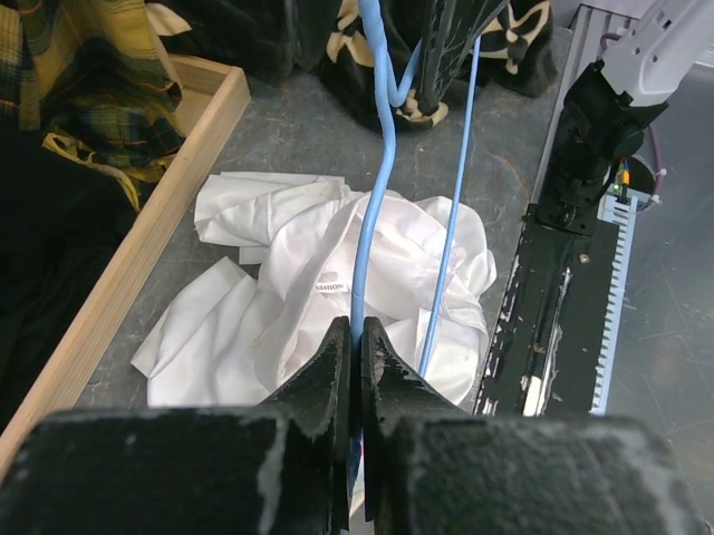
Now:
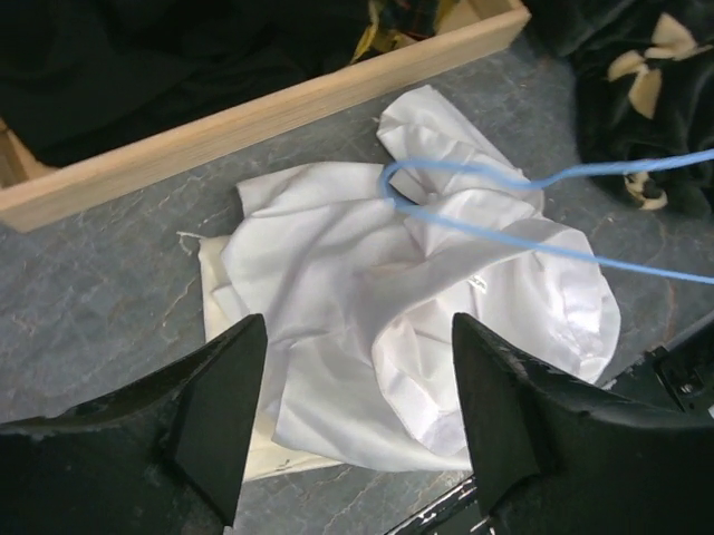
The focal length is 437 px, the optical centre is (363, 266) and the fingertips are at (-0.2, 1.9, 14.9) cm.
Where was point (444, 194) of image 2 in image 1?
[270, 245]
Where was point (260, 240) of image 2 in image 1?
[172, 387]
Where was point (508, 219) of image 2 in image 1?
[323, 225]
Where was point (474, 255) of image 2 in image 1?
[309, 274]
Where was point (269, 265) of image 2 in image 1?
[193, 399]
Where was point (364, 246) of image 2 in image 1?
[244, 329]
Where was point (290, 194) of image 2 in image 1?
[169, 337]
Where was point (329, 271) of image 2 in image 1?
[233, 366]
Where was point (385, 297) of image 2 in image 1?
[268, 357]
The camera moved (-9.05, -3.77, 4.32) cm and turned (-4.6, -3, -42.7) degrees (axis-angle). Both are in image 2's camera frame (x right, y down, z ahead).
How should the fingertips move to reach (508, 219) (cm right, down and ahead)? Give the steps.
Same point in image 1: (323, 225)
Lens distortion: small
Corrected for the turn = (323, 225) rotated by (4.6, 3, 42.7) degrees = (395, 184)
Disparity in x = 395 − 508 = -113 px
Pixels from centre = 395 − 363 = 32 px
Depth = (focal length × move right − pixels from centre × move ahead) ÷ disparity = (437 × (-9.05) − 32 × 4.32) ÷ (-113) = (-3954.85 − 138.24) ÷ (-113) = -4093.09 ÷ (-113) = 36.2 cm
Right of the camera = (x − centre x) × depth ÷ focal length = (508 − 363) × 36.2 ÷ 437 = 12.0 cm
Down from the camera = (y − centre y) × depth ÷ focal length = (219 − 266) × 36.2 ÷ 437 = -3.9 cm
Offset = (right, down, depth) − fingertips = (12.0, -3.9, 36.2) − (-0.2, 1.9, 14.9) = (12.2, -5.8, 21.3) cm
Between the fingers? no
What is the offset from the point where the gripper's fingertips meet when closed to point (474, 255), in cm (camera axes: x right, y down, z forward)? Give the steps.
Same point in image 1: (309, 274)
Lens distortion: small
Corrected for the turn = (309, 274) rotated by (4.6, 3, 42.7) degrees = (351, 211)
Disparity in x = 351 − 474 = -123 px
Pixels from centre = 351 − 363 = -12 px
Depth = (focal length × move right − pixels from centre × move ahead) ÷ disparity = (437 × (-9.05) − (-12) × 4.32) ÷ (-123) = (-3954.85 − (-51.84)) ÷ (-123) = -3903.01 ÷ (-123) = 31.7 cm
Right of the camera = (x − centre x) × depth ÷ focal length = (474 − 363) × 31.7 ÷ 437 = 8.1 cm
Down from the camera = (y − centre y) × depth ÷ focal length = (255 − 266) × 31.7 ÷ 437 = -0.8 cm
Offset = (right, down, depth) − fingertips = (8.1, -0.8, 31.7) − (-0.2, 1.9, 14.9) = (8.3, -2.7, 16.8) cm
Between the fingers? no
